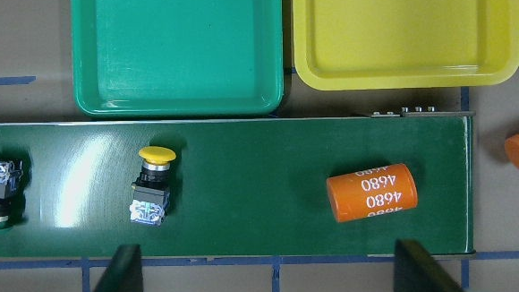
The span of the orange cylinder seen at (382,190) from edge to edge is five centimetres.
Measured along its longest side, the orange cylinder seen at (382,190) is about nine centimetres.
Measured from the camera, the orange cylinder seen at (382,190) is forty-three centimetres away.
